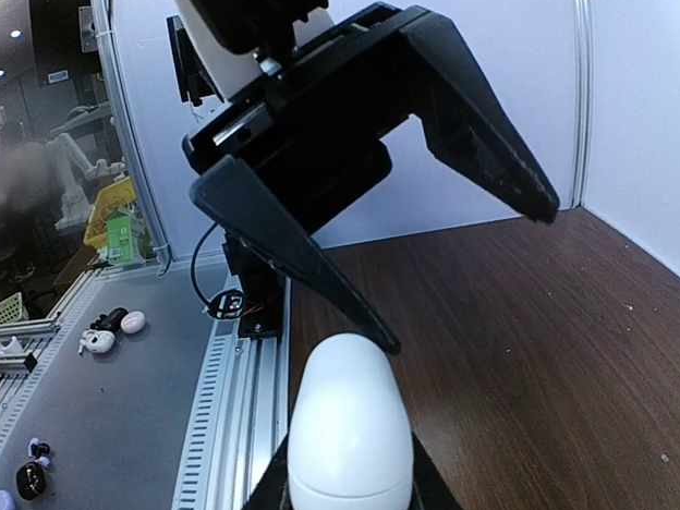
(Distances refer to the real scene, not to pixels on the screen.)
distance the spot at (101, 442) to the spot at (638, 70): 1.107m.
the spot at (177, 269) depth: 0.759m.
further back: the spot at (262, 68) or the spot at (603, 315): The spot at (603, 315).
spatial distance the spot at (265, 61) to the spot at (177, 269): 0.719m.
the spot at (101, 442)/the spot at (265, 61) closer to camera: The spot at (265, 61).
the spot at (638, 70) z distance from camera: 0.508m.
